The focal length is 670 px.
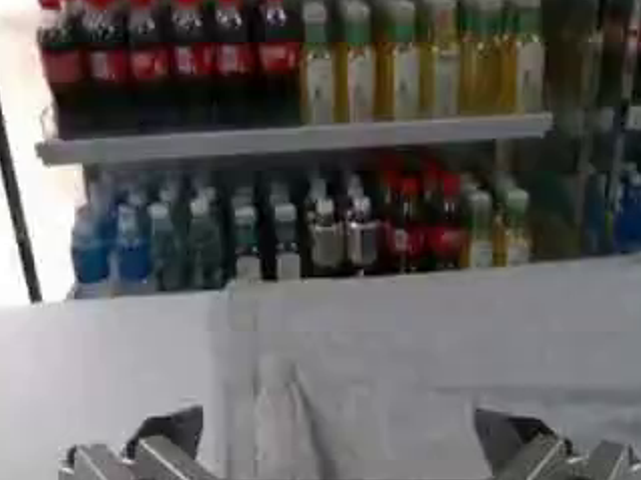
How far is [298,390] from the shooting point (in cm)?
32.4

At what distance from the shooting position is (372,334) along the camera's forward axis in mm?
371

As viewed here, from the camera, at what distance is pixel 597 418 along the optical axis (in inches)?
11.73

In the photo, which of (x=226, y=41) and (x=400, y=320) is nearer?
(x=400, y=320)

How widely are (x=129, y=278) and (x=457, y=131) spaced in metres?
0.637

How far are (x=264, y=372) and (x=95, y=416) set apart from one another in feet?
0.279

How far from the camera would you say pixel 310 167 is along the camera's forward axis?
4.582 feet

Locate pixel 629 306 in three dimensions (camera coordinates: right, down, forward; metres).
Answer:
(0.181, 0.039, 0.392)

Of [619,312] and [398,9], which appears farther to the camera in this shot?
[398,9]

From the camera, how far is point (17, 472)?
0.275 metres

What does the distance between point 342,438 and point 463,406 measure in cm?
6.1

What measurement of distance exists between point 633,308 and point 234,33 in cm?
85.7

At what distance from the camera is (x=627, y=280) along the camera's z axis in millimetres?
425

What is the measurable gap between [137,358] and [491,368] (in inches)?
7.35

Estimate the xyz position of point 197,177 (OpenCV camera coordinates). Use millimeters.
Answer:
(-245, -123, 1319)

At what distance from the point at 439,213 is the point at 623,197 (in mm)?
365

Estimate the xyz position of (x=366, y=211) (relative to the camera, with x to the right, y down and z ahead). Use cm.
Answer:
(8.2, -5.0, 120.6)

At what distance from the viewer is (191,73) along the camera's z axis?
110.0 cm

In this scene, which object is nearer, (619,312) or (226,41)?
(619,312)

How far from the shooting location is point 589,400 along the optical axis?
310 mm

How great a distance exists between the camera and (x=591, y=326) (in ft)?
1.218
